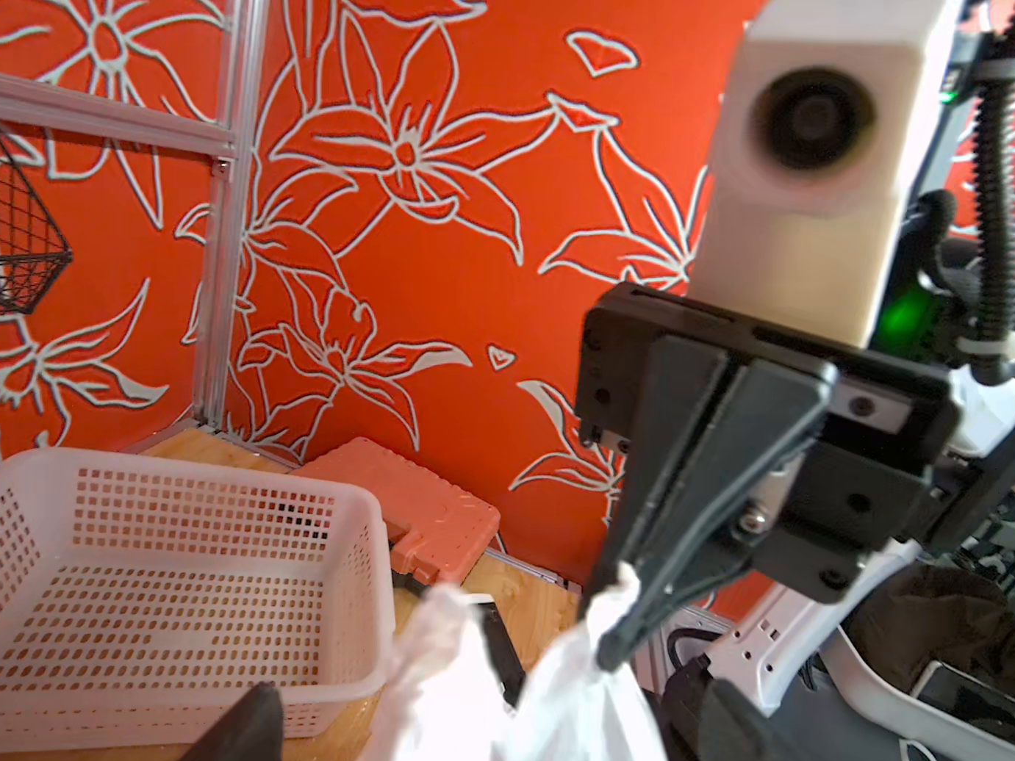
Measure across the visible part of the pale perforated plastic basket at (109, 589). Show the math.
Real size ≈ 26.2 cm
Opposite edges: (85, 450), (98, 746)
Apparent size = sqrt((98 - 85)^2 + (746 - 450)^2) = 296 px
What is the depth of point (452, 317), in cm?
72.2
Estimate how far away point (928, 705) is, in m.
0.665
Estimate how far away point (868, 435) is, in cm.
14.8
